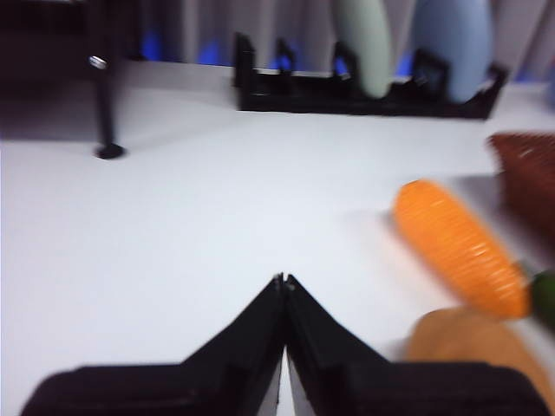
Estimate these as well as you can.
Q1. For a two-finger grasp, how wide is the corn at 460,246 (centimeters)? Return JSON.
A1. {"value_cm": 5.2}

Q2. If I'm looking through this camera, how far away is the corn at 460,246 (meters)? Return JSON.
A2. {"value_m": 0.284}

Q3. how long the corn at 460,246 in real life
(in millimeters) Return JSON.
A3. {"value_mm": 130}

